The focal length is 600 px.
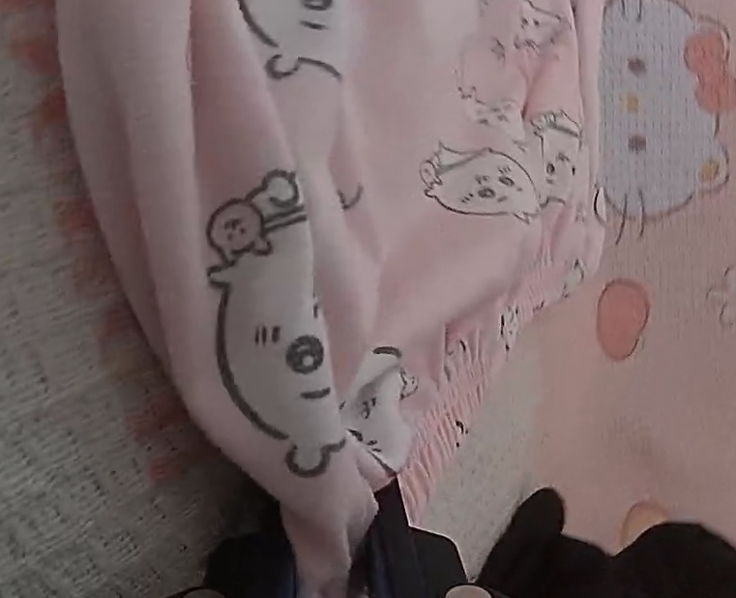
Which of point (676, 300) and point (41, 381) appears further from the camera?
point (676, 300)

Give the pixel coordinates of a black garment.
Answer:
[693,581]

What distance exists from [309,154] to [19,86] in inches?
1.84

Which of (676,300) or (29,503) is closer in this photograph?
(29,503)

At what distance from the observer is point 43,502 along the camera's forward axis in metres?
0.070

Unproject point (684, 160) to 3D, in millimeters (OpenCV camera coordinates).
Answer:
(235, -102, 391)

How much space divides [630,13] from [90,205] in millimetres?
404

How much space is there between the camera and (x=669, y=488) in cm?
45.0

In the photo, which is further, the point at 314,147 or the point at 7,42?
the point at 314,147

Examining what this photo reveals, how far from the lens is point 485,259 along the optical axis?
5.68 inches

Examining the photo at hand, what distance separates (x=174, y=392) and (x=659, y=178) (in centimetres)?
40.6

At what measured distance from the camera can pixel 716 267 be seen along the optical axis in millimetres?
411

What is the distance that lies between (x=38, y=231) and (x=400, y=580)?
0.235 ft

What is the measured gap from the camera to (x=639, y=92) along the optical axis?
14.82 inches

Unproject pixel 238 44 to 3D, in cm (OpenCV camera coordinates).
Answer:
(-1.7, -3.4, 7.4)

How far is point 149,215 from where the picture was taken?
0.227ft

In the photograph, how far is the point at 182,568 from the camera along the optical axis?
90mm

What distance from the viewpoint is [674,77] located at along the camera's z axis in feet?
1.219
